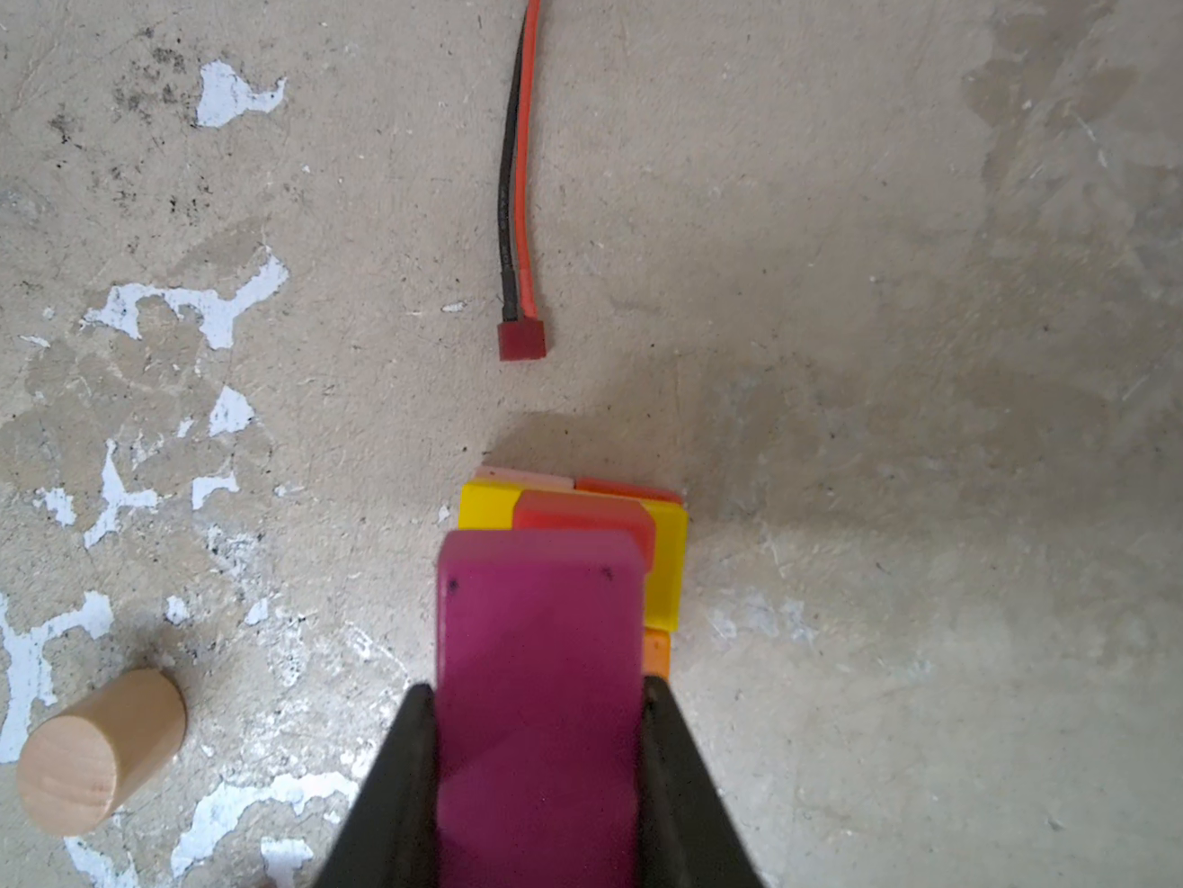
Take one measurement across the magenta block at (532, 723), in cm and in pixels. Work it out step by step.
Physical span: about 2.7 cm
Edges: (437, 722), (639, 726)
Span in the image = sqrt((639 - 437)^2 + (726 - 722)^2) = 202 px
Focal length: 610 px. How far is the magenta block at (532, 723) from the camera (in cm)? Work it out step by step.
Distance = focal length * physical span / span in the image = 610 * 2.7 / 202 = 8.2 cm
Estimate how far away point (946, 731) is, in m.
0.172
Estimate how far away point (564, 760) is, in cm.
8.1
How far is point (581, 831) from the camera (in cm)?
8.1
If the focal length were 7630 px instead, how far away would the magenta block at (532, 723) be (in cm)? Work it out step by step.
Distance = focal length * physical span / span in the image = 7630 * 2.7 / 202 = 102.0 cm
